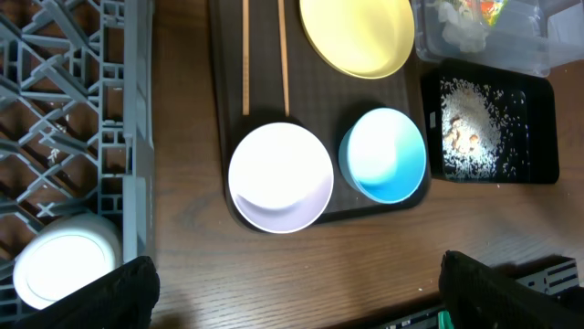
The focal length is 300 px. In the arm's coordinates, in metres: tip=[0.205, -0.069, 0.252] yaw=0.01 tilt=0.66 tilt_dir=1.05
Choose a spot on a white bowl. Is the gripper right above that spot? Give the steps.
White bowl: pixel (280, 178)
Where the gripper would land: (207, 215)
Offset right in the picture ≈ 0.083 m
Offset up in the picture ≈ 0.044 m
Picture right, in the arm's axes = (cos(yaw), sin(yaw)) = (cos(0.01), sin(0.01)) = (1.000, 0.010)
Picture up, in the arm's axes = (-sin(yaw), cos(yaw)) = (-0.010, 1.000)
Move = offset right * picture right + offset up * picture up = 0.083 * (1.000, 0.010) + 0.044 * (-0.010, 1.000) = (0.083, 0.045) m
New position = tip + move = (0.205, -0.069) + (0.083, 0.045) = (0.288, -0.024) m
Distance to move = sqrt(0.083^2 + 0.045^2) = 0.094 m
Lined up (within 0.02 m)? 0.094 >= 0.02, so no
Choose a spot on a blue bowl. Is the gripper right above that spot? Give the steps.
Blue bowl: pixel (381, 152)
Where the gripper would land: (207, 215)
Offset right in the picture ≈ 0.229 m
Offset up in the picture ≈ 0.085 m
Picture right, in the arm's axes = (cos(yaw), sin(yaw)) = (cos(0.01), sin(0.01)) = (1.000, 0.010)
Picture up, in the arm's axes = (-sin(yaw), cos(yaw)) = (-0.010, 1.000)
Move = offset right * picture right + offset up * picture up = 0.229 * (1.000, 0.010) + 0.085 * (-0.010, 1.000) = (0.228, 0.087) m
New position = tip + move = (0.205, -0.069) + (0.228, 0.087) = (0.433, 0.018) m
Distance to move = sqrt(0.228^2 + 0.087^2) = 0.244 m
Lined up (within 0.02 m)? 0.244 >= 0.02, so no
